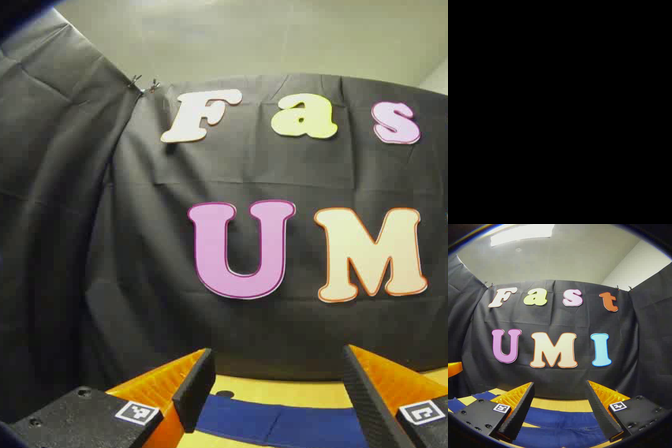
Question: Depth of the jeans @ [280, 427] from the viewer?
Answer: About 0.386 meters from the camera.

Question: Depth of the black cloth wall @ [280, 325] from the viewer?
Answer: About 0.663 meters from the camera.

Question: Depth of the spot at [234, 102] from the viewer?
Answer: About 0.825 meters from the camera.

